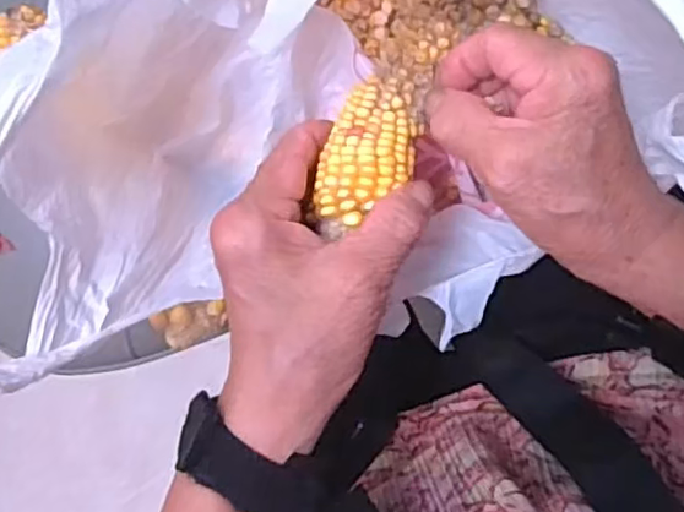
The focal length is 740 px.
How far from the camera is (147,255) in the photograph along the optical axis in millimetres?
352

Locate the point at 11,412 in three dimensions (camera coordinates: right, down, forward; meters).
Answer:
(-0.394, 0.181, 0.953)

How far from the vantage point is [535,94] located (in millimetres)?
259

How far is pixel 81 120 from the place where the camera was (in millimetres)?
362

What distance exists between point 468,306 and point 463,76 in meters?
0.103

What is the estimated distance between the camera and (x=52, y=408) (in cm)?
97.2

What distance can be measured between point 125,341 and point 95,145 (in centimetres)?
13.0

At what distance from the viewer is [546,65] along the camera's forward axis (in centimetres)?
25.7

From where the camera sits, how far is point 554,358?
1.349ft

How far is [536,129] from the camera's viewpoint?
0.258 metres

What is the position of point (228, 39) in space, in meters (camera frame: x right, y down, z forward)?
(-0.057, -0.109, 0.365)

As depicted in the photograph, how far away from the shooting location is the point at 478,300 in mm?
331

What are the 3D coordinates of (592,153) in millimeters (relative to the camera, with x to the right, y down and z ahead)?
(90, -37, 255)

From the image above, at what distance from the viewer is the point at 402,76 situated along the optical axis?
30.4 cm

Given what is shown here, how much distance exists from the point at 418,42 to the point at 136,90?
0.147m
